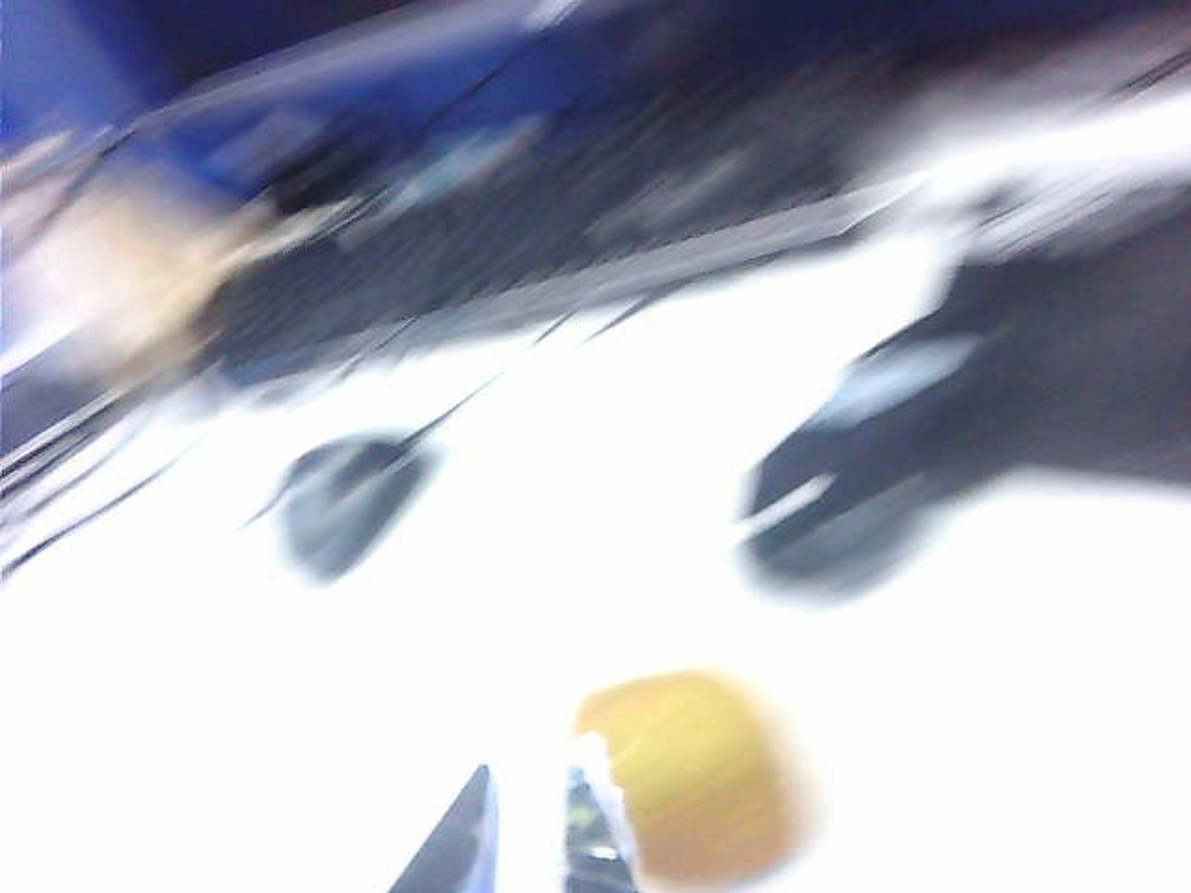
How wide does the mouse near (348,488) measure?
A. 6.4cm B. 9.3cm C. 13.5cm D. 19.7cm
A
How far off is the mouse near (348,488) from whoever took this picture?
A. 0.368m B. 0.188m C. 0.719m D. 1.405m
A
